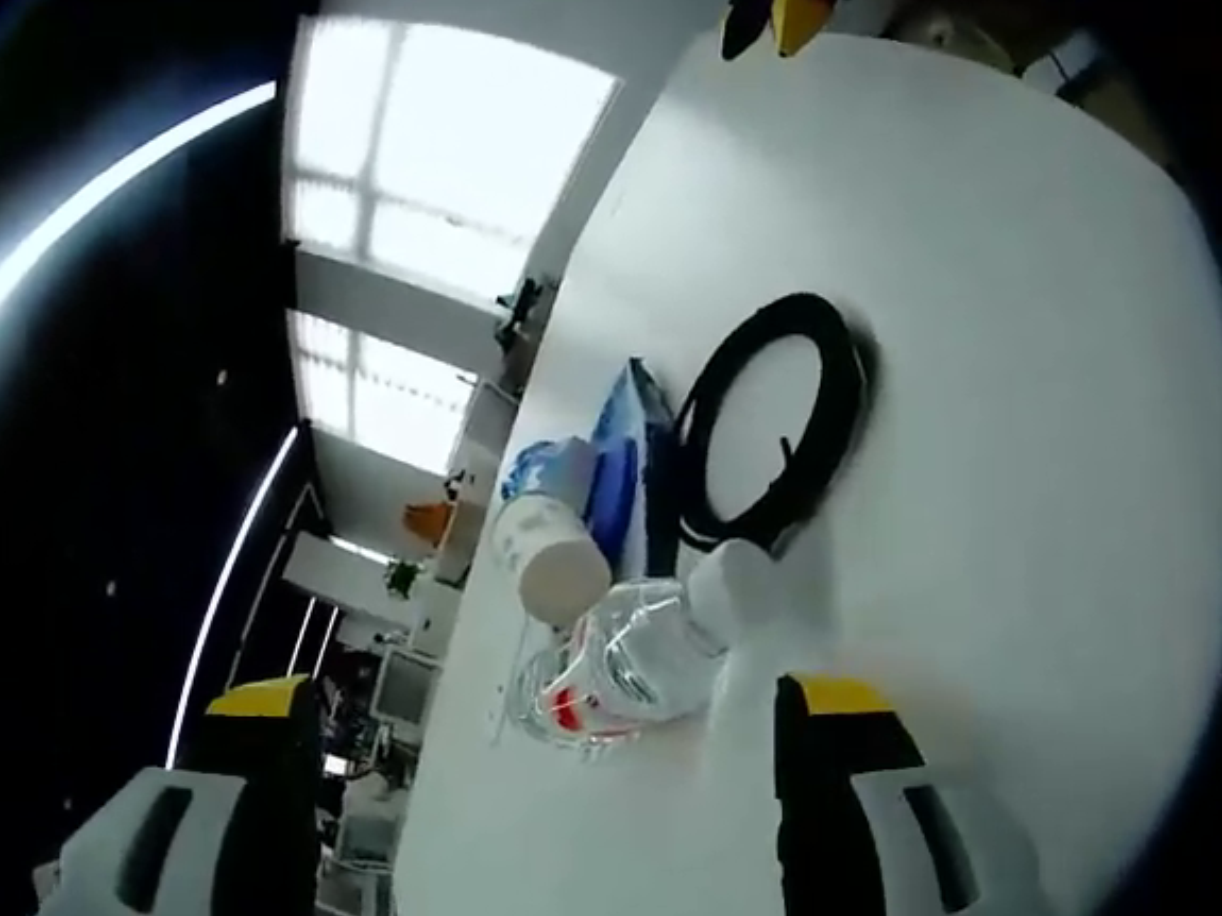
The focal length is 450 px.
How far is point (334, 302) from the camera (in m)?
3.519
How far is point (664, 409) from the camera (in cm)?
32.9
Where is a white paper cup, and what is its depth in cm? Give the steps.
Position in the image: (545, 545)
Edge pixels: (515, 578), (587, 532)
Size in the image = sqrt((587 - 515)^2 + (578 - 532)^2) = 85 px
Real size: about 5.0 cm
Depth = focal length * real size / size in the image = 450 * 5.0 / 85 = 26.5 cm
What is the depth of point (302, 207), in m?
2.633
